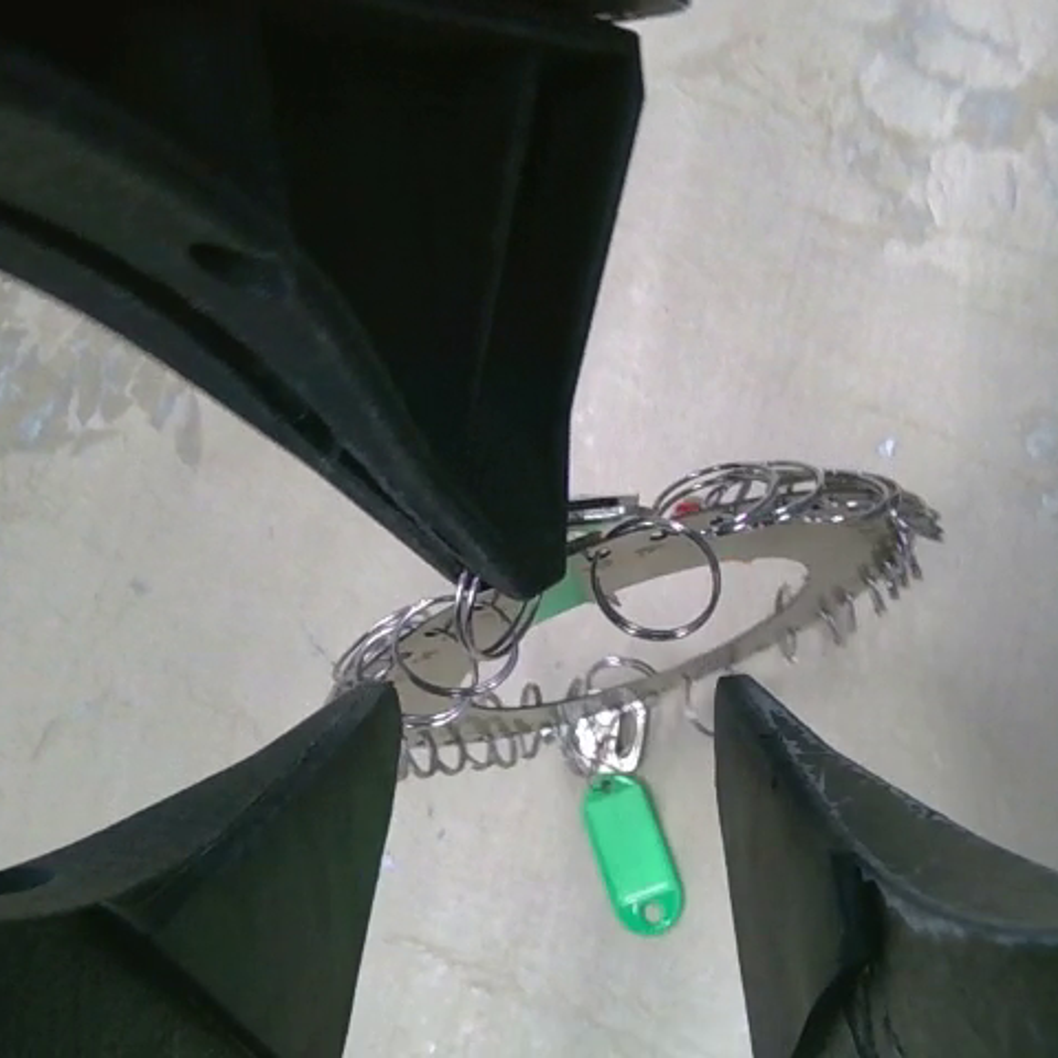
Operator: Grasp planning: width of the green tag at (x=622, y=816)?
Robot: 0.8 in
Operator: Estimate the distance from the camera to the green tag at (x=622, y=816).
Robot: 11.3 in
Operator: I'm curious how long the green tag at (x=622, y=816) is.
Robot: 1.9 in
